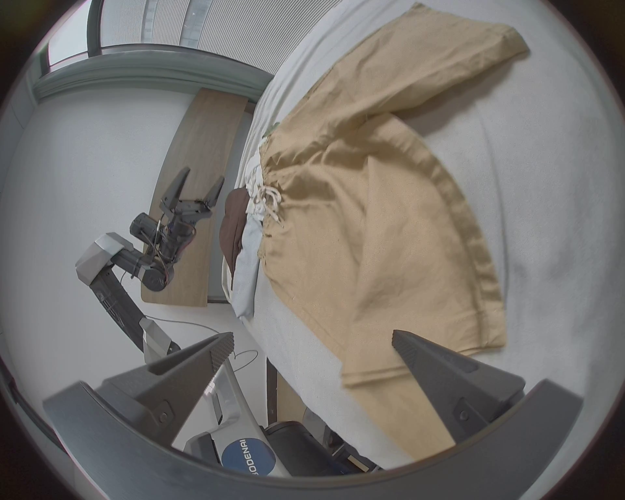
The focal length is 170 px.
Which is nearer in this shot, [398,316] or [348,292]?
[398,316]

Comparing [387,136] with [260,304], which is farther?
[260,304]

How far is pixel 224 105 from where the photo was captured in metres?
0.89

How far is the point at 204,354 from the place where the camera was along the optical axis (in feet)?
0.20

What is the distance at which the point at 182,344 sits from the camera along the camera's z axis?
79.3 centimetres

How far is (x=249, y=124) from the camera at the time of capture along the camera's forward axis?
104.3 cm

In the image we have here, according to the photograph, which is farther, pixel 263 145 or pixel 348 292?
pixel 263 145

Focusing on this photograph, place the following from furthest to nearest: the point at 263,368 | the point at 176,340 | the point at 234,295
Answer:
the point at 263,368
the point at 176,340
the point at 234,295

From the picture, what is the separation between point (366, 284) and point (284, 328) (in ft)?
0.66

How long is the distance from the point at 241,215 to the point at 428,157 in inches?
20.03

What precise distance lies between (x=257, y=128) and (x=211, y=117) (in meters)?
0.47

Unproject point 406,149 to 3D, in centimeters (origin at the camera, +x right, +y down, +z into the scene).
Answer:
(7.6, -8.2, 11.3)

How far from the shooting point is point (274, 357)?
1.024 feet

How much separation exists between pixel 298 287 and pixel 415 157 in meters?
0.22

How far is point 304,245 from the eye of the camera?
25.9cm

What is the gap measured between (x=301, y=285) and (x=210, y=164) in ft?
3.42

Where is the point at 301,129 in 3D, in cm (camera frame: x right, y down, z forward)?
(-1.9, -22.9, 27.6)

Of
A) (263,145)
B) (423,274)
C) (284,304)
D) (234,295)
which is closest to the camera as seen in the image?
(423,274)

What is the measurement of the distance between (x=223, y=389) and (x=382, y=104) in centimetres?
55.1

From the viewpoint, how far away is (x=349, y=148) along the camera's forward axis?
0.17 metres

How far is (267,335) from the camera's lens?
34.7 centimetres

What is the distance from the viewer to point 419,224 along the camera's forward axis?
0.11 metres

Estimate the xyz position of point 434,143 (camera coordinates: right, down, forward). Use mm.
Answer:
(102, -89, 106)
